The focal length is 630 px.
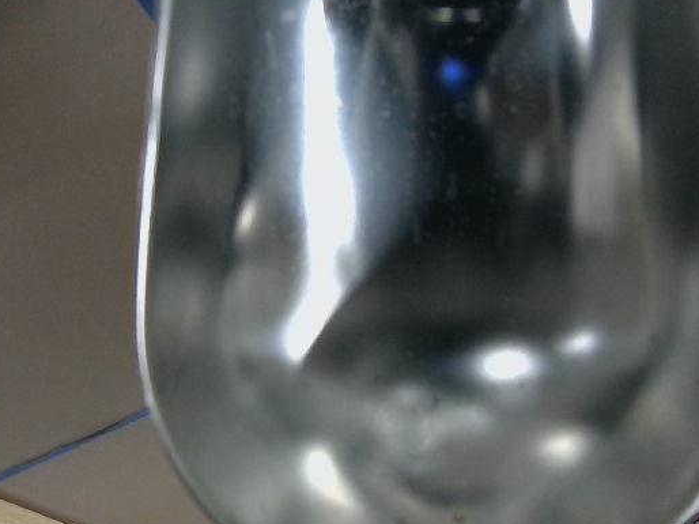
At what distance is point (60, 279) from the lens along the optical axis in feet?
1.170

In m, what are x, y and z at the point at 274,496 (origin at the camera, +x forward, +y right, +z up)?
(0.189, -0.023, -0.070)

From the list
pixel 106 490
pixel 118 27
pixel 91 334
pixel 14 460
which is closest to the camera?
pixel 118 27

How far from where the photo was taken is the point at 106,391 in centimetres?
43.5

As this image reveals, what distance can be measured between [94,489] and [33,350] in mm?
184

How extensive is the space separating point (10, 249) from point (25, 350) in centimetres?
8.5

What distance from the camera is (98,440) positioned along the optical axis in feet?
1.554

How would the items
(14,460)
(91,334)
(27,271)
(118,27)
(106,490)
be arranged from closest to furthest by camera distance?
(118,27) < (27,271) < (91,334) < (14,460) < (106,490)

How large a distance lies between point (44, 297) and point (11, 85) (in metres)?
0.135

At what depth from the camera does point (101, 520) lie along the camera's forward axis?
1.847 ft

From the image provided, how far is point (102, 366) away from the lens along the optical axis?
1.365 ft

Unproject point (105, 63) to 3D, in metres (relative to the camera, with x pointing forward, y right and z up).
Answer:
(0.274, -0.104, 0.085)

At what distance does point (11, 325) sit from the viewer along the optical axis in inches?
14.78

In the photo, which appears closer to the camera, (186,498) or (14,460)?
(14,460)

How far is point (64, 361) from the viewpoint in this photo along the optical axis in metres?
0.405

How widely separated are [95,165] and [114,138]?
19 mm

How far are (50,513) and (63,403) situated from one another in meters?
0.164

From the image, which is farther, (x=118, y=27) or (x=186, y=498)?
(x=186, y=498)

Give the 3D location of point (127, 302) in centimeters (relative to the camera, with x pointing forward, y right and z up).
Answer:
(37.9, -13.1, -2.4)

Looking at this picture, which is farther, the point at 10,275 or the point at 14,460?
the point at 14,460

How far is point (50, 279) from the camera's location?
35.5 cm

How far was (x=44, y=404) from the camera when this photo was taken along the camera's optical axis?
43.2 centimetres

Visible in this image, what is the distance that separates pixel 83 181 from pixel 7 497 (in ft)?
1.072
